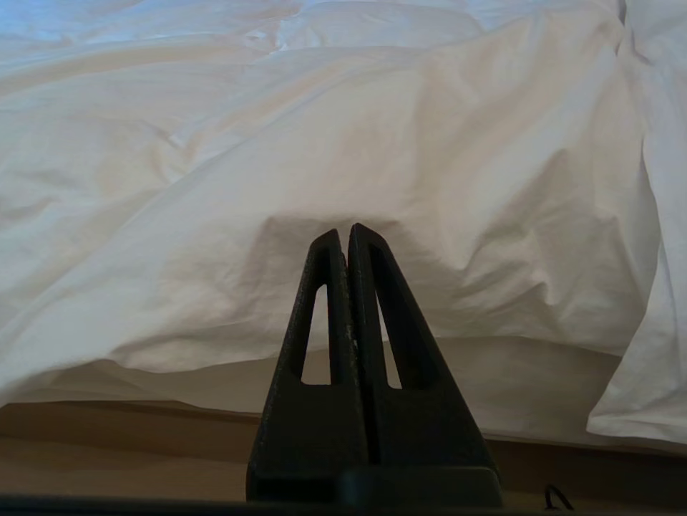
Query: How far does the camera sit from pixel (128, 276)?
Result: It's 250mm away.
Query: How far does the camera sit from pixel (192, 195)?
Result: It's 261mm away.
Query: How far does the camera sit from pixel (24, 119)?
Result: It's 411mm away.
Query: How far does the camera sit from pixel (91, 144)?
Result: It's 389mm away.
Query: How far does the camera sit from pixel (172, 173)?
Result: It's 380mm away.
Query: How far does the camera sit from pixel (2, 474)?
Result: It's 667mm away.
